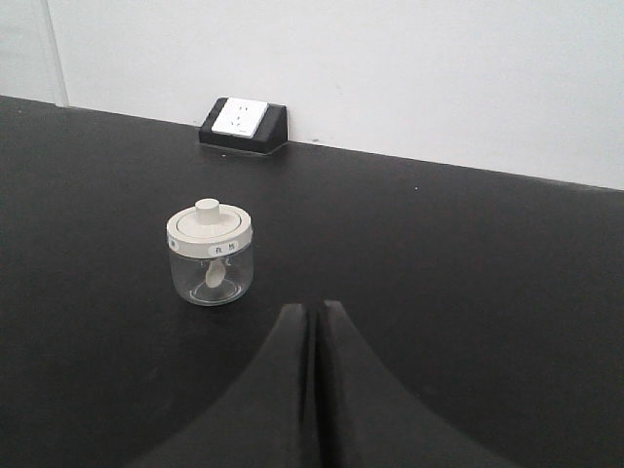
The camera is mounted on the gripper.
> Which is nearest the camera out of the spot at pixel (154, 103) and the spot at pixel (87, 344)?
spot at pixel (87, 344)
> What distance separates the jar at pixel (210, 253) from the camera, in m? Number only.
0.432
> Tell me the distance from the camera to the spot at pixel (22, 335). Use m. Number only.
0.435
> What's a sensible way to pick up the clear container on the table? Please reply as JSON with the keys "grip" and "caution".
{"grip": "Close the gripper gently around the sides of the clear body and lift it straight up", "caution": "Avoid lifting by the top alone, since the lid might come off"}
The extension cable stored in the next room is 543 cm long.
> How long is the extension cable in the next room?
543 cm
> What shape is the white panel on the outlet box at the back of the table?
Rectangular
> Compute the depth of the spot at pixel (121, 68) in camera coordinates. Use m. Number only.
1.021
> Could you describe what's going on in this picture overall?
A small clear container with a pale lid stands on a large dark tabletop, with a black and white power outlet box behind it near the far edge. A plain white wall fills the background. Dark gripper fingers reach in from the bottom of the view.
